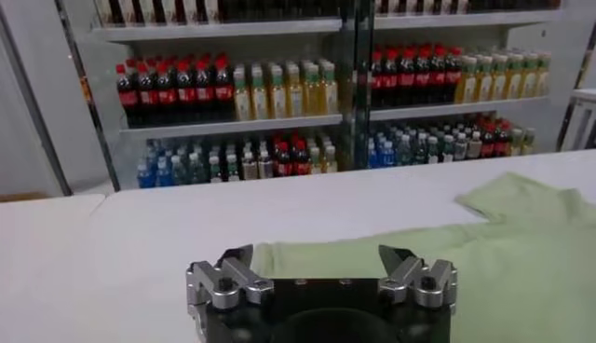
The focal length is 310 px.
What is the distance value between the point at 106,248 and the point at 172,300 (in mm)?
157

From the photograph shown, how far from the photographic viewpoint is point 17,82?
1.611 meters

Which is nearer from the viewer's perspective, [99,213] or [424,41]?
[99,213]

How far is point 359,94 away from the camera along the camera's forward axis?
46.31 inches

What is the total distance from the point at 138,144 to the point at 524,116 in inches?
77.90

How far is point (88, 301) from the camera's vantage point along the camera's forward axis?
0.345m

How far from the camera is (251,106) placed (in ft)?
4.079

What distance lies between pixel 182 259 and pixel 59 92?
180.1 cm

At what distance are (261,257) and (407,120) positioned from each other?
4.481 ft

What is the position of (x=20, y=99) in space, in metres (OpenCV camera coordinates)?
(-1.500, -0.416, 1.647)

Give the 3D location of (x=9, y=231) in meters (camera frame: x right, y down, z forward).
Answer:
(-0.444, 0.085, 0.469)

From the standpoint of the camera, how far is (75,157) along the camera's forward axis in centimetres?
181.8

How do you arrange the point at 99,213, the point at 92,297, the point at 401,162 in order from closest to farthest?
the point at 92,297, the point at 99,213, the point at 401,162

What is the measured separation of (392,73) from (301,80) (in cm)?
37.9

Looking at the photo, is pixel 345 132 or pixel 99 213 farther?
pixel 345 132

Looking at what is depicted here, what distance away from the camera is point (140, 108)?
1.182 m

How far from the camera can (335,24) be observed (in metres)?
1.155

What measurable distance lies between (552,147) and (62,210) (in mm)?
2071

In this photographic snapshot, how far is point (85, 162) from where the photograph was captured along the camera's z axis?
183.7 centimetres

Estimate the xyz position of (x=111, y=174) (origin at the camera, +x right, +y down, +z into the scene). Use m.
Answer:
(-0.716, -0.006, 1.170)

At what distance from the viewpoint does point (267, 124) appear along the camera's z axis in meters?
1.235

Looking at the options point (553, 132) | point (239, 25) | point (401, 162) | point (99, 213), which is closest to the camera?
point (99, 213)

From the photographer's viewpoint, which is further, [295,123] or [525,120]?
[525,120]
